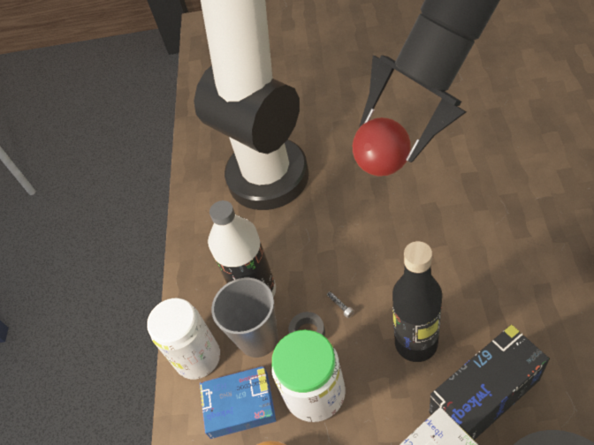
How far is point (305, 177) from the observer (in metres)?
1.02

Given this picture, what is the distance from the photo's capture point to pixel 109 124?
2.64 metres

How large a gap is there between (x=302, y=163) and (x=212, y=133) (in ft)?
0.72

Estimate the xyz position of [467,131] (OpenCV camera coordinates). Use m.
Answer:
(0.297, -0.158, 1.058)

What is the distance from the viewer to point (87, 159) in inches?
99.58

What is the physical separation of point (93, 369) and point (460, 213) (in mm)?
1437

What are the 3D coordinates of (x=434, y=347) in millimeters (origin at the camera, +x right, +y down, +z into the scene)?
(184, 168, 814)

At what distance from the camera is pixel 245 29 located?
0.79m

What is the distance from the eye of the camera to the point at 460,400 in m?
0.72

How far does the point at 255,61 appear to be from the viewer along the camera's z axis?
0.83m

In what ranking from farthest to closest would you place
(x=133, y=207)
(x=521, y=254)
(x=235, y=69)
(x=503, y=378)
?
(x=133, y=207), (x=521, y=254), (x=235, y=69), (x=503, y=378)

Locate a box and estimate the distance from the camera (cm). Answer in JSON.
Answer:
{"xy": [237, 403], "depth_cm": 80.8}

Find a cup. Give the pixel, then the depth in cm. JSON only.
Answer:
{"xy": [245, 314], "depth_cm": 88.1}

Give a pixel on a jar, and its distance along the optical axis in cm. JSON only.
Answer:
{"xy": [184, 338], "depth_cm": 77.3}

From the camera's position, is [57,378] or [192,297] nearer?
[192,297]

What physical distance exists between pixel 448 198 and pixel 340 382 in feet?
1.23

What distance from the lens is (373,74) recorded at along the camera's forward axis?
27.46 inches

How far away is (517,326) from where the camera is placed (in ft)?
2.75

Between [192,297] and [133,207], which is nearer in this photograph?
[192,297]

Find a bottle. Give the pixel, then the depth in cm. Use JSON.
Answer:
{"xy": [416, 305], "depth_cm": 71.1}

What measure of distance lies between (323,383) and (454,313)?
0.820 ft
